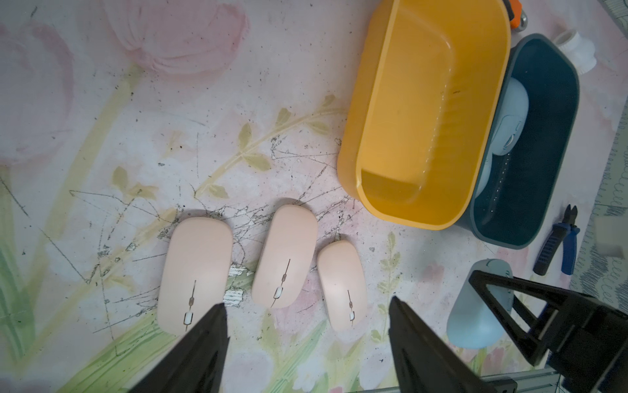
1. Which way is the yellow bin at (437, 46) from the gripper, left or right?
right
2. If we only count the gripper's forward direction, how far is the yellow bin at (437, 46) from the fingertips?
27.3 cm
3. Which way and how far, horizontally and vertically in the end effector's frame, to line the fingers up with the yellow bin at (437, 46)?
right: 16.6 cm, up: 11.6 cm
